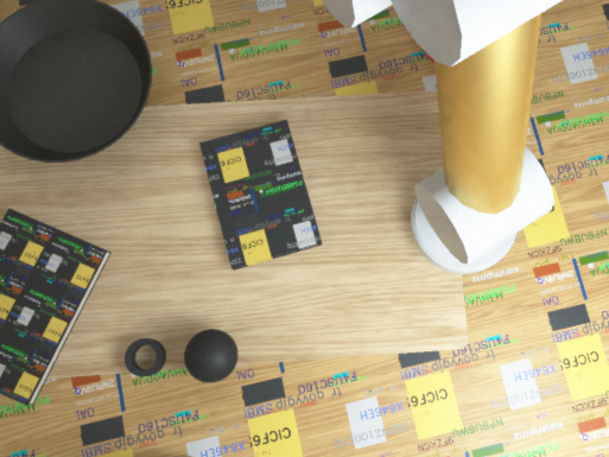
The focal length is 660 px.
- camera-to-spot at pixel 469,281 distance: 87.5 cm
- camera-to-pan located at 51,73 distance: 96.7 cm
- camera-to-ball located at 210,355 distance: 81.5 cm
- camera-to-spot at pixel 32,87 distance: 96.5 cm
- camera-to-spot at pixel 137,349 distance: 88.3 cm
- camera-to-spot at pixel 20,312 distance: 89.5 cm
- range to the spot at pixel 346,207: 90.4 cm
- the spot at pixel 452,75 or the spot at pixel 249,203 nearer camera: The spot at pixel 452,75
